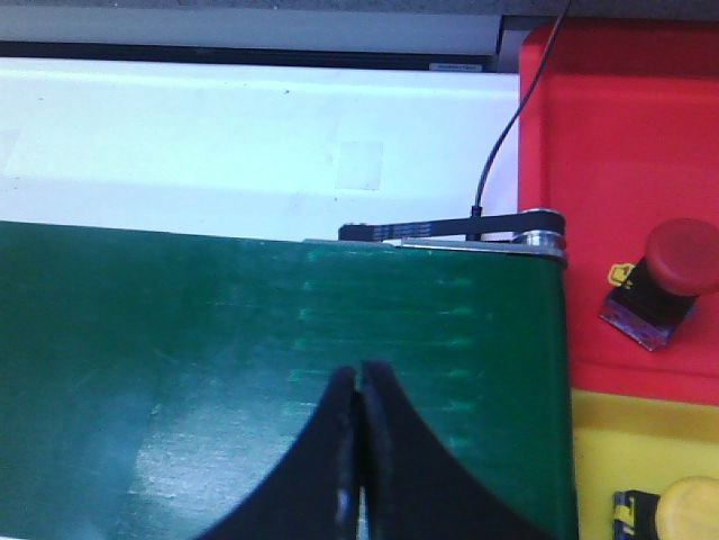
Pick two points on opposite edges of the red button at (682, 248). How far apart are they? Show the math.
Physical span ≈ 3.6 cm
Opposite edges: (682, 218), (682, 295)
Span in pixels = 295 − 218 = 77 px
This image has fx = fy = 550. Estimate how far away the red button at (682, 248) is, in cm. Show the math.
Distance from the camera = focal length × physical span / span in pixels = 550 × 3.6 / 77 = 25.7 cm
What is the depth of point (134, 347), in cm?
26.1
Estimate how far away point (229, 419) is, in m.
0.243
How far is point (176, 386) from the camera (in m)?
0.251
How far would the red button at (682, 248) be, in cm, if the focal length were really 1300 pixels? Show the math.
Distance from the camera = focal length × physical span / span in pixels = 1300 × 3.6 / 77 = 60.8 cm
